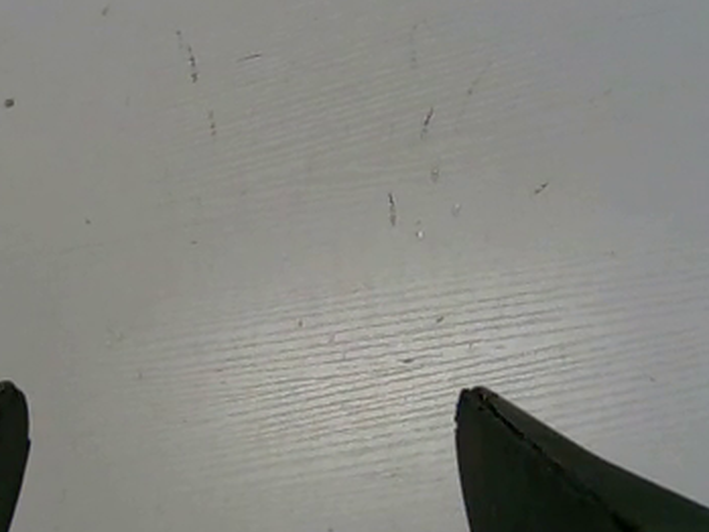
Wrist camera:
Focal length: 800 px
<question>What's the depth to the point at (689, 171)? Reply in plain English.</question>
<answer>About 335 millimetres.</answer>
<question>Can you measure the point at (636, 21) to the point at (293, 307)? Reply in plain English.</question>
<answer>Around 192 millimetres.</answer>
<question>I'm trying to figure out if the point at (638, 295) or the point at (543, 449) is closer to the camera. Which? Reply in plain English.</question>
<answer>the point at (543, 449)</answer>
